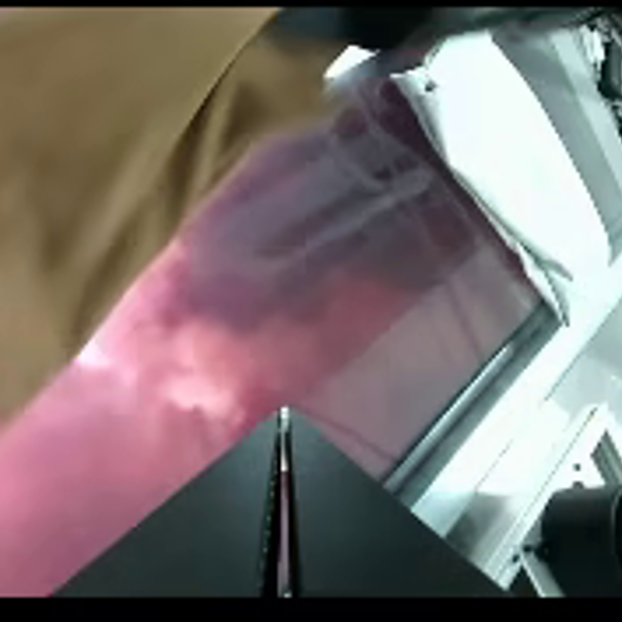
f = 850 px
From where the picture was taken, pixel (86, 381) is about 20.8 inches away.
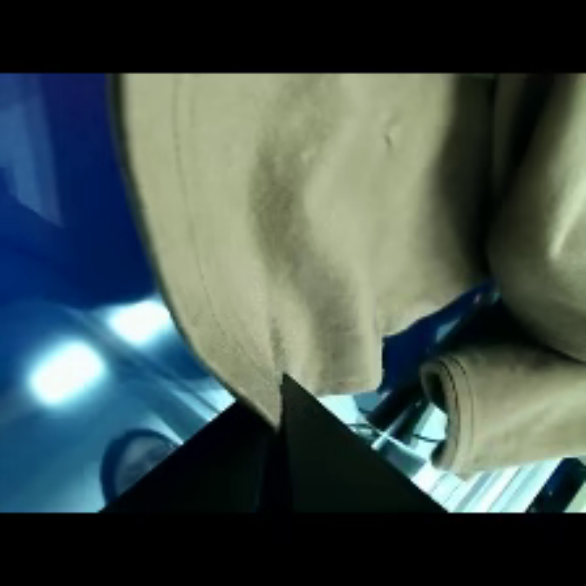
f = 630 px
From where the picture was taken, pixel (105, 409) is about 6.0 inches away.
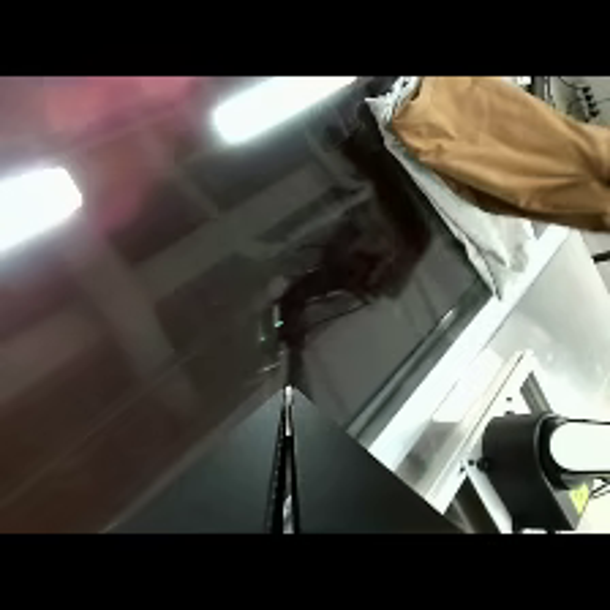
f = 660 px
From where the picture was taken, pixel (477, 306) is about 35.6 inches away.
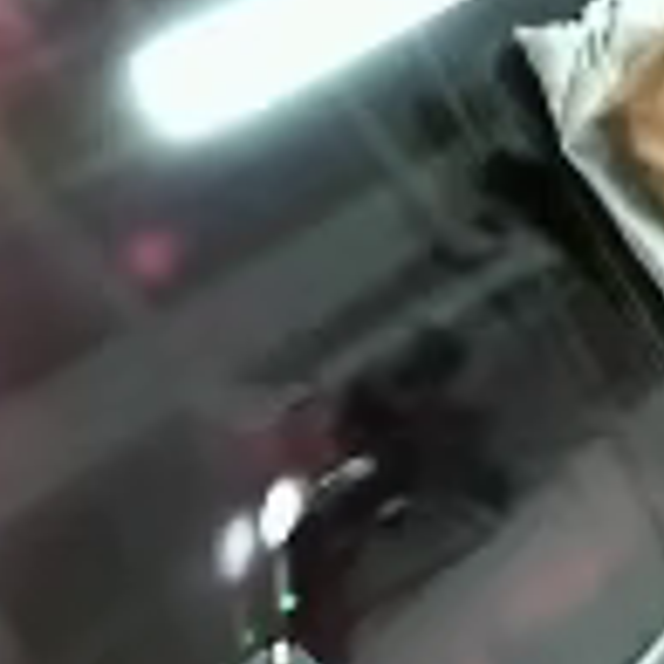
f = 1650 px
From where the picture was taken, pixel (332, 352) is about 27.5 inches away.
